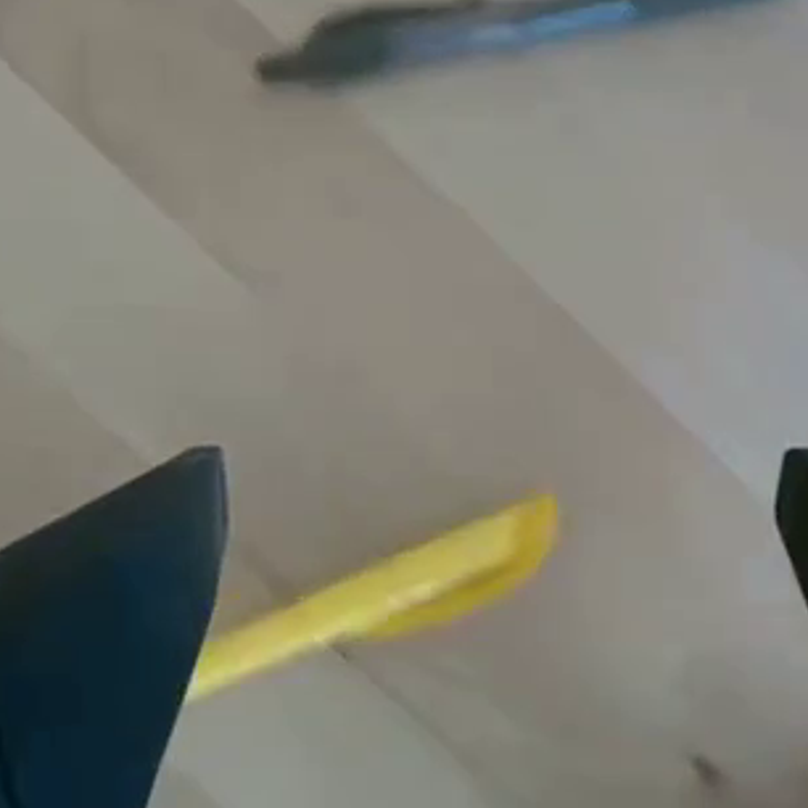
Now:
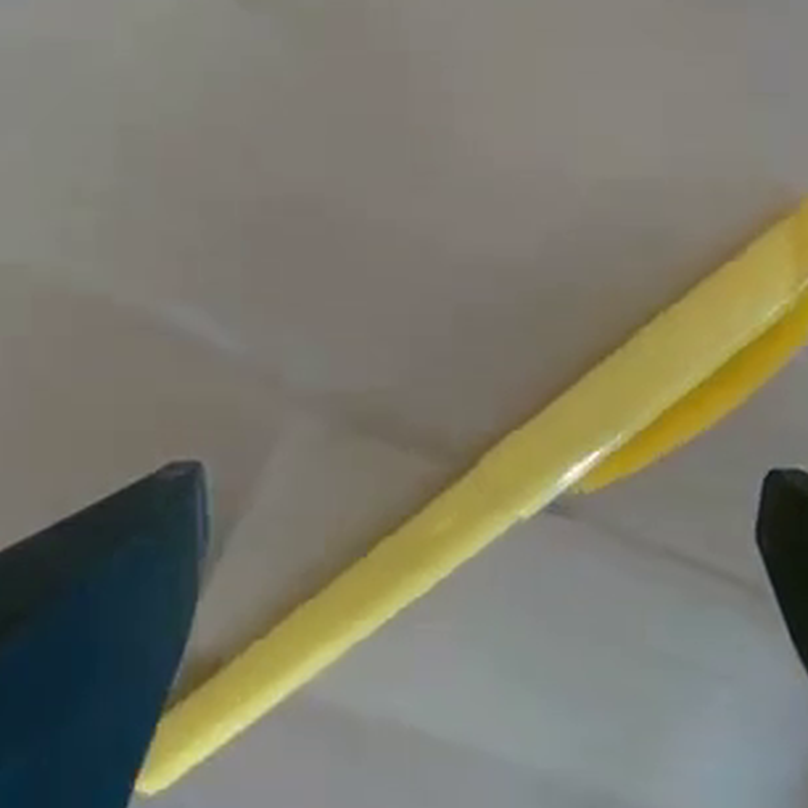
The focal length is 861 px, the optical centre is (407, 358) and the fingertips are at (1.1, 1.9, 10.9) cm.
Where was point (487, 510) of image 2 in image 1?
[295, 633]
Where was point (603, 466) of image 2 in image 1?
[373, 628]
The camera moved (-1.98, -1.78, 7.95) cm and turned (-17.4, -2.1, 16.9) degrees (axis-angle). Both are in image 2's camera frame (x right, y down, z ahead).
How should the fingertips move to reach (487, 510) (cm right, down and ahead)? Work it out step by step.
Same point in image 1: (295, 633)
Lens distortion: small
Corrected for the turn = (295, 633) rotated by (17.4, 2.1, -16.9) degrees = (375, 381)
Shift in y = 381 − 510 = -129 px
Pixels from centre = 381 − 358 = 23 px
Depth = (focal length × move down − pixels from centre × move ahead) / shift = (861 × (-1.78) − 23 × 7.95) / (-129) = (-1532.58 − 182.85) / (-129) = -1715.43 / (-129) = 13.3 cm
Right of the camera = (x − centre x) × depth / focal length = (487 − 407) × 13.3 / 861 = 1.2 cm
Down from the camera = (y − centre y) × depth / focal length = (510 − 358) × 13.3 / 861 = 2.3 cm
From the fingertips = (right, down, depth) − fingertips = (1.2, 2.3, 13.3) − (1.1, 1.9, 10.9) = (0.1, 0.4, 2.4) cm
If I closed now, would that point be between the fingertips? no
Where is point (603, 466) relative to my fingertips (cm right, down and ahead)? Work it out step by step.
Same point in image 1: (373, 628)
Lens distortion: small
Corrected for the turn = (373, 628) rotated by (17.4, 2.1, -16.9) degrees = (444, 356)
Shift in x = 444 − 603 = -159 px
Pixels from centre = 444 − 407 = 37 px
Depth = (focal length × move right − pixels from centre × move ahead) / shift = (861 × (-1.98) − 37 × 7.95) / (-159) = (-1704.78 − 294.15) / (-159) = -1998.93 / (-159) = 12.6 cm
Right of the camera = (x − centre x) × depth / focal length = (603 − 407) × 12.6 / 861 = 2.9 cm
Down from the camera = (y − centre y) × depth / focal length = (466 − 358) × 12.6 / 861 = 1.6 cm
From the fingertips = (right, down, depth) − fingertips = (2.9, 1.6, 12.6) − (1.1, 1.9, 10.9) = (1.8, -0.3, 1.7) cm
If I closed now, would that point be between the fingertips? no
